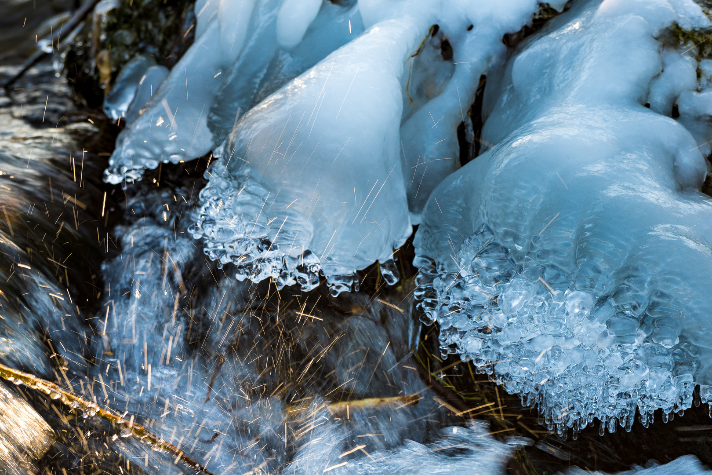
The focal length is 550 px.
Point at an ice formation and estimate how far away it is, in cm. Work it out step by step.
Pixel: (127, 87)
Endpoints: (109, 116), (145, 56)
Apparent size = √((145 - 109)² + (116 - 56)²) = 70 px
Real size ≈ 7.0 cm
Depth = focal length · real size / apparent size = 550 · 7.0 / 70 = 55.0 cm
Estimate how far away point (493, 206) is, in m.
0.325
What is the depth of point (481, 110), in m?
0.413
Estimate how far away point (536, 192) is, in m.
0.313
